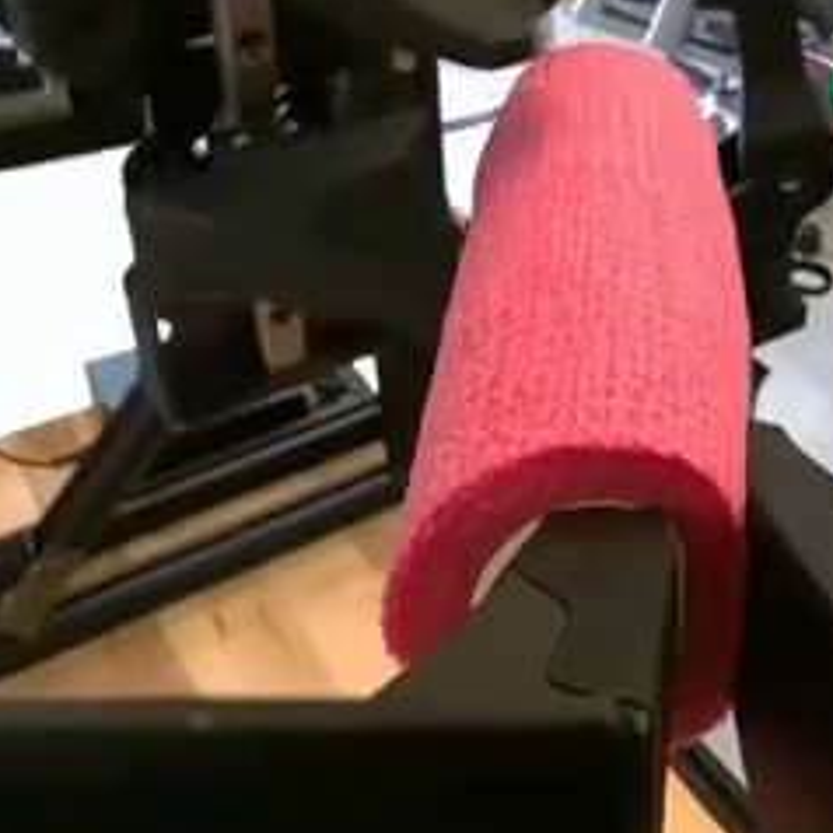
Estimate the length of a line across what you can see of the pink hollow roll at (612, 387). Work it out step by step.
True span ≈ 2.9 cm
Opposite edges: (440, 351), (748, 416)
Span in pixels = √((748 − 440)² + (416 − 351)²) = 315 px
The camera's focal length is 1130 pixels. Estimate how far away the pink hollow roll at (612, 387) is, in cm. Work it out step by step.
Distance = focal length × true span ÷ span in pixels = 1130 × 2.9 ÷ 315 = 10.4 cm
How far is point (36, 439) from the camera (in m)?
0.66
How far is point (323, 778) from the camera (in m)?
0.04
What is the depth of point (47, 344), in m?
2.08
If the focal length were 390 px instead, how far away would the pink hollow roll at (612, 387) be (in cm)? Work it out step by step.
Distance = focal length × true span ÷ span in pixels = 390 × 2.9 ÷ 315 = 3.6 cm
